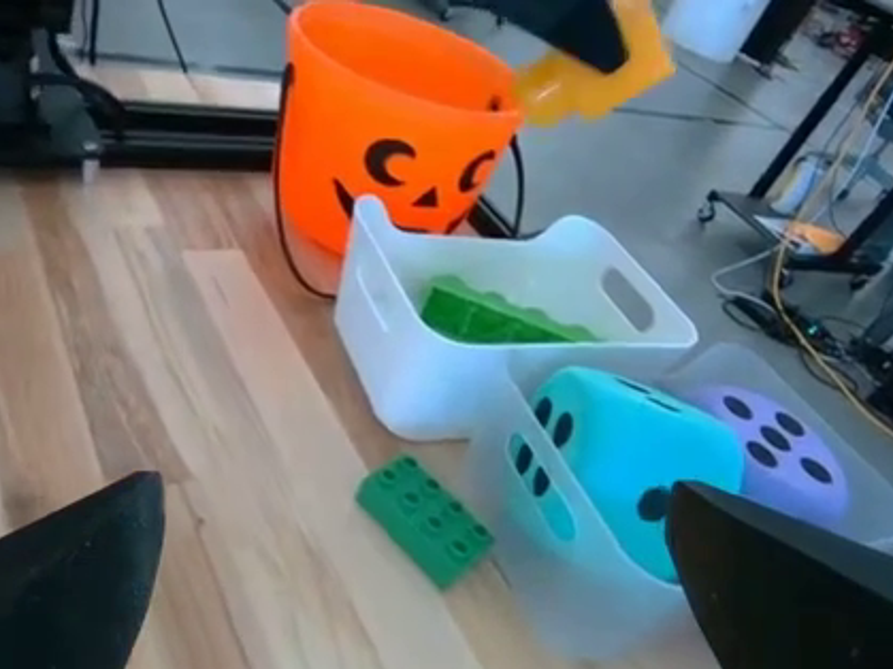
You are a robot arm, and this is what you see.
<question>If a robot asked for the rightmost of the green brick at (x=427, y=520) and the teal die at (x=640, y=444) picked the green brick at (x=427, y=520), did it make a mistake?</question>
<answer>yes</answer>
<question>Claim one: the teal die at (x=640, y=444) sits left of the green brick at (x=427, y=520). Claim two: the teal die at (x=640, y=444) sits right of the green brick at (x=427, y=520). Which claim is false, the first claim or the second claim?</question>
<answer>the first claim</answer>
